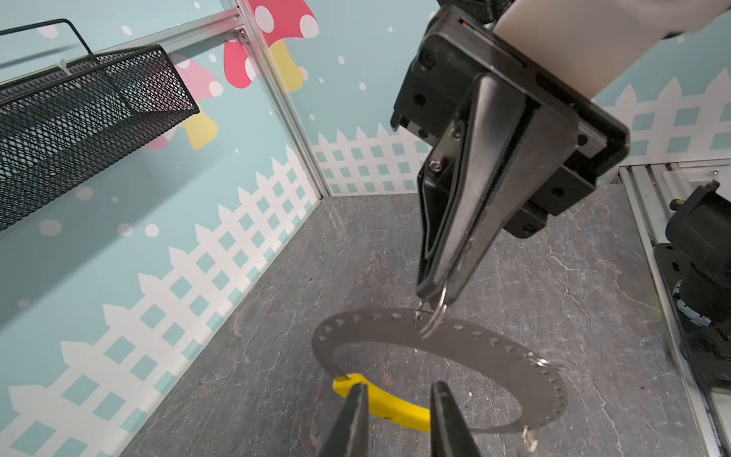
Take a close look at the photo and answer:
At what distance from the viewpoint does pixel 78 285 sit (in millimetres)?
497

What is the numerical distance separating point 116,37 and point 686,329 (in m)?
0.88

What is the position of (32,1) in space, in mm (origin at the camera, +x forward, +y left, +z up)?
(456, 438, 281)

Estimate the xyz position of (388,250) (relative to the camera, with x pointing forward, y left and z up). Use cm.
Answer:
(62.3, -5.1, -4.2)

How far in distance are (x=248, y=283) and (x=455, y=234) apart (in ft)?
2.33

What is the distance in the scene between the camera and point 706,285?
0.968ft

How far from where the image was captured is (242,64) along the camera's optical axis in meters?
0.72

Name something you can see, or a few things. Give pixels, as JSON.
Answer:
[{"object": "small silver ring", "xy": [435, 316]}, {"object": "keyring", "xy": [475, 345]}]

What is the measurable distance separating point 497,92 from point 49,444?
682 millimetres

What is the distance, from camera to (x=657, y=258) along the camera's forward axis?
39.2cm

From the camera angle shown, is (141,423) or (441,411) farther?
(141,423)

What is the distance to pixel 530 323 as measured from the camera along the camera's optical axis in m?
0.40

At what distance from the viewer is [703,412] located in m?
0.27

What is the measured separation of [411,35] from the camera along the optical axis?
1.896ft

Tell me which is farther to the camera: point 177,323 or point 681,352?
point 177,323

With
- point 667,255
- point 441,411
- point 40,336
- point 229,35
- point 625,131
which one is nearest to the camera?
point 441,411

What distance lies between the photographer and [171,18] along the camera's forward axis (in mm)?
593

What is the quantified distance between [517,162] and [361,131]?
0.69 meters
